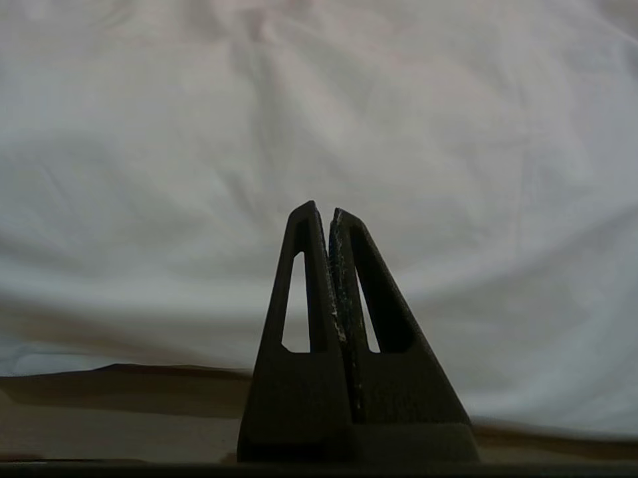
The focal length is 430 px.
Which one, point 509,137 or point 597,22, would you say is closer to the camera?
point 509,137

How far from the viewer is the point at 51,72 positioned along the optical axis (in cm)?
31.7

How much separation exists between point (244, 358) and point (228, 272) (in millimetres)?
71

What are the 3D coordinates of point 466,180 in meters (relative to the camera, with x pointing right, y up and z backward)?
(0.100, 0.039, -0.297)

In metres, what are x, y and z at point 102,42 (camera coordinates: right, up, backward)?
(-0.177, 0.161, -0.343)

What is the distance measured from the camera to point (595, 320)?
30.7cm

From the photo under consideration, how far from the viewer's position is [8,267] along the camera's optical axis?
12.56 inches

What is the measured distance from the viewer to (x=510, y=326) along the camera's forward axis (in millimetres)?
304

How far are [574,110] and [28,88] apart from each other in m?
0.403

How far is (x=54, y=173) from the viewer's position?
0.290m

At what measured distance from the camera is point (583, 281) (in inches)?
12.02

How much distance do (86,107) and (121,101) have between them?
2.6cm

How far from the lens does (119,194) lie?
29.0 cm

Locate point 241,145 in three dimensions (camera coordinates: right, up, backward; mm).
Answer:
(-55, 66, -302)

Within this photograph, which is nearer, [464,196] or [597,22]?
[464,196]

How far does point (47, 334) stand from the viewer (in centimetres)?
35.7

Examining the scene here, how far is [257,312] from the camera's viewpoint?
298 millimetres

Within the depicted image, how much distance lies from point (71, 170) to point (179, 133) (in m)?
0.079

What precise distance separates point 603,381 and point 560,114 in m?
0.193

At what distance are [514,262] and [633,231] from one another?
88mm
